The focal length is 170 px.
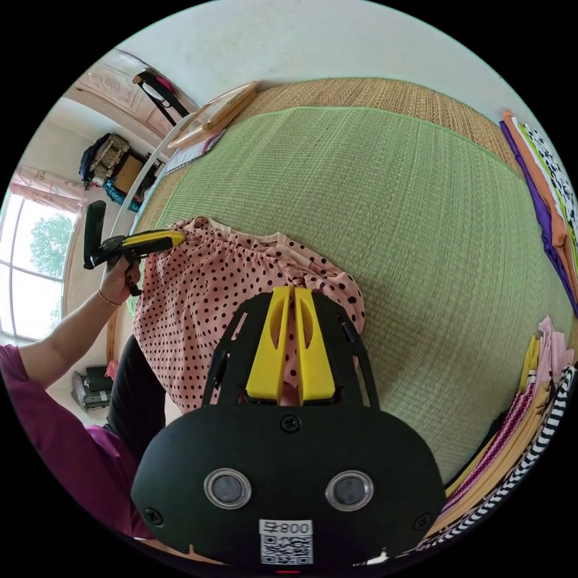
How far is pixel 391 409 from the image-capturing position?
152 millimetres

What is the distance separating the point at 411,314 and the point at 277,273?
6.68 inches

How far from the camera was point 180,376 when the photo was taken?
0.256m

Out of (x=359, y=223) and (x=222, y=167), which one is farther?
(x=222, y=167)

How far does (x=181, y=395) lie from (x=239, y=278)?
9.98 inches

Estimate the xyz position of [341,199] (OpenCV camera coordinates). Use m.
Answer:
(0.071, -0.135, 0.214)

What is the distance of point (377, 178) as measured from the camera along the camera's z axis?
0.196 metres

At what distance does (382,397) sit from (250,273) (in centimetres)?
23.8

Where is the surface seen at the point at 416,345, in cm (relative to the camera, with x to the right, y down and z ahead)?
(14.2, 5.9, 15.5)

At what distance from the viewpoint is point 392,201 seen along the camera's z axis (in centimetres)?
18.6

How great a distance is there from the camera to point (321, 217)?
0.730 ft

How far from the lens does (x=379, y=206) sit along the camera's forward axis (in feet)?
0.631

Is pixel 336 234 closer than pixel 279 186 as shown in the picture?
Yes

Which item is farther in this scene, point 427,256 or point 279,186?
point 279,186

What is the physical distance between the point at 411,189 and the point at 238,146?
428 mm

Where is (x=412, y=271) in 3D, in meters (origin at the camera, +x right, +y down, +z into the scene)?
(0.143, -0.026, 0.168)

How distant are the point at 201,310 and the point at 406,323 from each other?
0.291 metres

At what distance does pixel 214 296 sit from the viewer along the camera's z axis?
0.252 meters

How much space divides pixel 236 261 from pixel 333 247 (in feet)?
0.480

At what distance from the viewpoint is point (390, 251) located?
182 mm

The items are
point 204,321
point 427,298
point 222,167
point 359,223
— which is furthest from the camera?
point 222,167

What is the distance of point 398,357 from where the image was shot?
0.161m

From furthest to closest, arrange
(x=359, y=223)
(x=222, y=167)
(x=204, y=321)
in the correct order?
(x=222, y=167)
(x=204, y=321)
(x=359, y=223)
